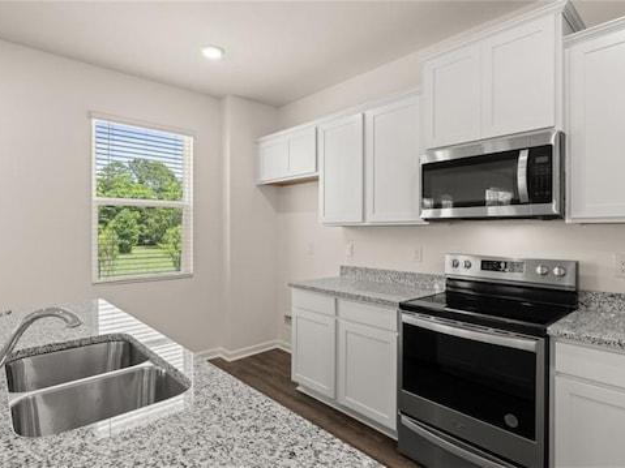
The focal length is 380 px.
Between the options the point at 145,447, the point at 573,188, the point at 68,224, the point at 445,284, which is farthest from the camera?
the point at 68,224

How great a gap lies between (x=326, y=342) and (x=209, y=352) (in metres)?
1.76

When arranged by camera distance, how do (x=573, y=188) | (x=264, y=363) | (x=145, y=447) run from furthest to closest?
(x=264, y=363), (x=573, y=188), (x=145, y=447)

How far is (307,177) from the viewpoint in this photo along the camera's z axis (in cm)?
356

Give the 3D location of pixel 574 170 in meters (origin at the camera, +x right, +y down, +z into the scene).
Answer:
(1.31, -0.32, 1.88)

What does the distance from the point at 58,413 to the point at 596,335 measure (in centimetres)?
199

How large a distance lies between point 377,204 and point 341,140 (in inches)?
25.5

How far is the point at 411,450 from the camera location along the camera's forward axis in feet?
7.18

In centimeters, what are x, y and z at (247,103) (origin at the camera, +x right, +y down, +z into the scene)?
(-70, -141, 409)

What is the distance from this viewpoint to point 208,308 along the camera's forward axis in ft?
13.1

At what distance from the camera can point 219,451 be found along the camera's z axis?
75cm

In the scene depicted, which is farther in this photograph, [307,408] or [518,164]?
[307,408]

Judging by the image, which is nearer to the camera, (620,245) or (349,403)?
(620,245)

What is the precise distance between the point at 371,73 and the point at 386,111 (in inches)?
32.5

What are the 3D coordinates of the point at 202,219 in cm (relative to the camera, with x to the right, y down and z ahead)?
(-114, -15, 394)

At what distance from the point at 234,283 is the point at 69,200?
5.42ft

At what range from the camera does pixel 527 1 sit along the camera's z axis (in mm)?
2326

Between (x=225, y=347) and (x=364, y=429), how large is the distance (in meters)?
1.94

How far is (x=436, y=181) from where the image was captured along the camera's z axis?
235 centimetres

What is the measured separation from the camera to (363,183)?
2.93 m

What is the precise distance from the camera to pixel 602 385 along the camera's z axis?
5.13 feet

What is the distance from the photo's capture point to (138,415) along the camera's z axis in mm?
883
